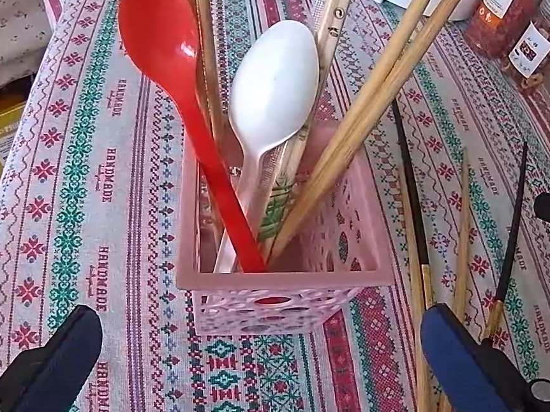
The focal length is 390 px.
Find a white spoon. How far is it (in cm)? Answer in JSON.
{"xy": [275, 81], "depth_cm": 14.4}
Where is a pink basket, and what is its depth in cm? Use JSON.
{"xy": [339, 254], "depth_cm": 17.8}
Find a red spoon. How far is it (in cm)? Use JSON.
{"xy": [159, 29], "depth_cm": 12.5}
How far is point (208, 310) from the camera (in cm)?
16.6
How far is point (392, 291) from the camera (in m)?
0.243
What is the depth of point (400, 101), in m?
0.339
